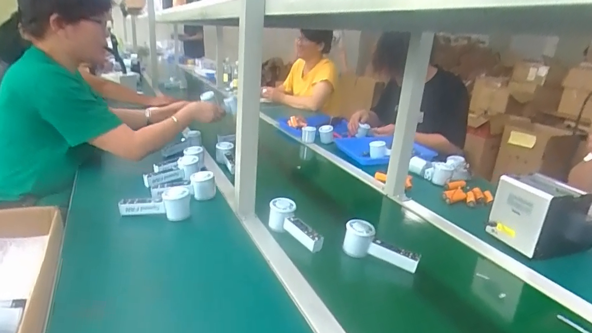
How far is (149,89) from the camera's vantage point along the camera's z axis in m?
2.612

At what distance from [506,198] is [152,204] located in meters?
0.771

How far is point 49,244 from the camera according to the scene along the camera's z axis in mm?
732

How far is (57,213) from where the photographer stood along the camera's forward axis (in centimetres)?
73.4

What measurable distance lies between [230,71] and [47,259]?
79.15 inches

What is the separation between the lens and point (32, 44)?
97.4 centimetres

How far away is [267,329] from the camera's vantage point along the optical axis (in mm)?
793

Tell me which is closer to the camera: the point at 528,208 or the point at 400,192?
the point at 528,208

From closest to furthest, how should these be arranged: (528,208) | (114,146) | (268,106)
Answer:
(528,208) → (114,146) → (268,106)

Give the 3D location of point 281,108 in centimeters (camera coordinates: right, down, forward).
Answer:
(-8.5, -34.6, 223.0)

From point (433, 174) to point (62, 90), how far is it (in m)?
1.054

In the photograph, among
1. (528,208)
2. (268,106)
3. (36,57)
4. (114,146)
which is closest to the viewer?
(528,208)

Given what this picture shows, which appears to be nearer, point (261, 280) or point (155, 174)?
point (261, 280)

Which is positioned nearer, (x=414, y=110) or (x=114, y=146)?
(x=414, y=110)

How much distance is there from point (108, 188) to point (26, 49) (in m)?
0.407

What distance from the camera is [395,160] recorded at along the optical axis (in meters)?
1.019

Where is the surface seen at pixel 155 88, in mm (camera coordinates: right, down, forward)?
(-1006, -558, 2688)

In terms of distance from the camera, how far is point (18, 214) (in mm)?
744

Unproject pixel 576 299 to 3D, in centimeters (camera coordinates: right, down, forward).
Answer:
(49.6, 23.6, 66.6)

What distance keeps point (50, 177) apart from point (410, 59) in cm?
99.9

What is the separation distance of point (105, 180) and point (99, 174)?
0.025 meters

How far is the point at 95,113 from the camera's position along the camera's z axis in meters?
0.945

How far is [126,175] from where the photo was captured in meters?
1.046
